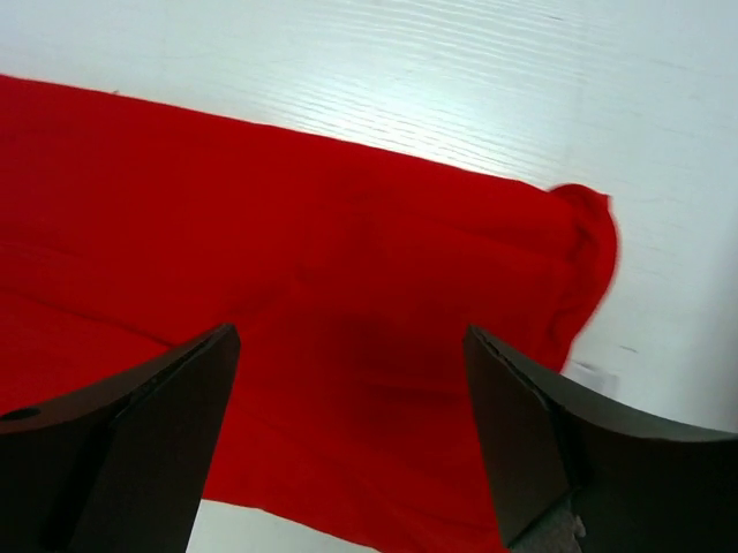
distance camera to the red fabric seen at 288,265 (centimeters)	28
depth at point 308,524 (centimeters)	30
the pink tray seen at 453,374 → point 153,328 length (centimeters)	no pink tray in view
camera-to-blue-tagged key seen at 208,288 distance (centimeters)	not in the image
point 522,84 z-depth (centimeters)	25
